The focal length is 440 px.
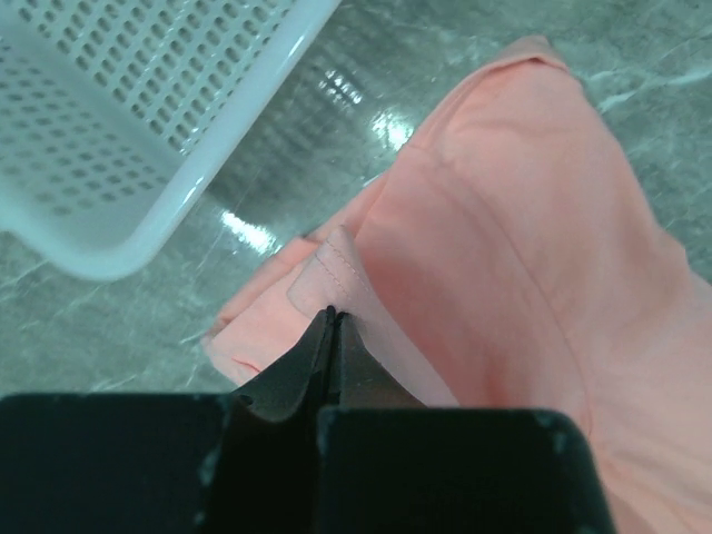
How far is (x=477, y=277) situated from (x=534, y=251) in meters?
0.037

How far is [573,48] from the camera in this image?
0.240 m

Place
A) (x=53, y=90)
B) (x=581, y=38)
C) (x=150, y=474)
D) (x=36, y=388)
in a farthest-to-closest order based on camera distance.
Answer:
(x=36, y=388), (x=53, y=90), (x=581, y=38), (x=150, y=474)

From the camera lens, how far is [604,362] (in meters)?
0.272

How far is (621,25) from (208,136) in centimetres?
22.6

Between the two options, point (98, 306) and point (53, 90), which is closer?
point (53, 90)

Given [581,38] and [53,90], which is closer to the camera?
[581,38]

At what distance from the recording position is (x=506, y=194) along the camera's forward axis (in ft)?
0.856

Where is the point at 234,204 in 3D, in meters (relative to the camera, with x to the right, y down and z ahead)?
(-0.080, -0.044, 0.289)

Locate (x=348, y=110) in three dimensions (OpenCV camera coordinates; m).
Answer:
(-0.003, -0.097, 0.265)

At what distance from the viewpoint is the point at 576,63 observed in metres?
0.241

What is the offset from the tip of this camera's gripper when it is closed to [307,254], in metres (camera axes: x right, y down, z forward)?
(-0.024, -0.028, 0.128)

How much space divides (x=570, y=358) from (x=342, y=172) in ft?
0.611

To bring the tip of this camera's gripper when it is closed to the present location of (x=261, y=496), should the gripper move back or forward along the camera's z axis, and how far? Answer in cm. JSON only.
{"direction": "back", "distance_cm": 9.8}

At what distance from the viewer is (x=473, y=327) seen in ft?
0.909

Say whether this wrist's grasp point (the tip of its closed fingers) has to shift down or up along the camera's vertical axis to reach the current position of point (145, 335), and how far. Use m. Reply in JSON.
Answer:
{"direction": "down", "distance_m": 0.031}

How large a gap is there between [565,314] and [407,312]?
98 millimetres

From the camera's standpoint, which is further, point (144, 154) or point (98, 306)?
point (98, 306)

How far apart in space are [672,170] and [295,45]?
221mm

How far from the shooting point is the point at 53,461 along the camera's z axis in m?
0.031

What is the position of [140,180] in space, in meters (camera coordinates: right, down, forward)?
(-0.127, -0.053, 0.257)

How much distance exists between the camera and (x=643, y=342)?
266 millimetres

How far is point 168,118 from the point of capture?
0.277m

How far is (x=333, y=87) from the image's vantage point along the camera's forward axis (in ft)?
0.865

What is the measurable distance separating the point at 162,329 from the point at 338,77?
0.702 ft

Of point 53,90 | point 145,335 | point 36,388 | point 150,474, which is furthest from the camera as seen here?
point 36,388

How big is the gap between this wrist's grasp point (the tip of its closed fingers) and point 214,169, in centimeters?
8.2
